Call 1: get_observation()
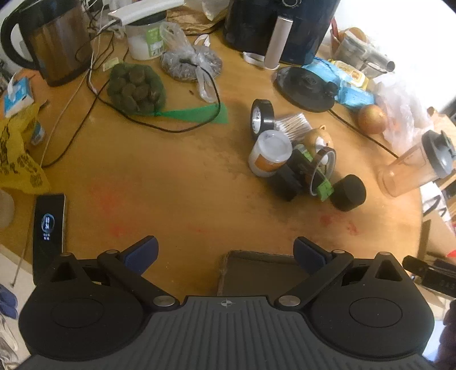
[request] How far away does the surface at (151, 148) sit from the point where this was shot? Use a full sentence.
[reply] In camera coordinates, the surface at (151, 148) has a depth of 33.4 cm.
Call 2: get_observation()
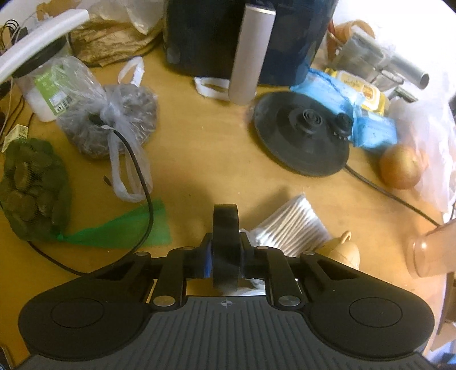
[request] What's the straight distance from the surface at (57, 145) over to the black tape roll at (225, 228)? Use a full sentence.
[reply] The distance from the surface at (57, 145) to the black tape roll at (225, 228) is 26.8 cm.
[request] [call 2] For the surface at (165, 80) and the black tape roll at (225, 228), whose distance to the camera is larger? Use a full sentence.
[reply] Of the two, the surface at (165, 80) and the black tape roll at (225, 228), the farther is the surface at (165, 80).
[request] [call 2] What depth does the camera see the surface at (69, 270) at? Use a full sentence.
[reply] The z-distance from the camera to the surface at (69, 270) is 16.4 cm.
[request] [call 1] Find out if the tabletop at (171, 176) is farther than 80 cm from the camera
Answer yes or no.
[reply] No.
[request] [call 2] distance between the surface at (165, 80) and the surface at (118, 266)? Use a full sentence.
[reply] A string stretched from the surface at (165, 80) to the surface at (118, 266) would measure 30.5 cm.
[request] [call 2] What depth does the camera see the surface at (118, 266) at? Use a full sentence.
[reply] The camera is separated from the surface at (118, 266) by 8.0 cm.
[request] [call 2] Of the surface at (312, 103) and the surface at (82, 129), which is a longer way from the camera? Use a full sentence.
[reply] Of the surface at (312, 103) and the surface at (82, 129), the more distant from the viewpoint is the surface at (312, 103).
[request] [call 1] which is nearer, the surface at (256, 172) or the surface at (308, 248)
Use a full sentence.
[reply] Between the surface at (256, 172) and the surface at (308, 248), the lens is nearest to the surface at (308, 248).
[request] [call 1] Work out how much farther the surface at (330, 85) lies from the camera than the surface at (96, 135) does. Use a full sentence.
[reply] The distance from the camera to the surface at (330, 85) exceeds that to the surface at (96, 135) by 9.0 cm.
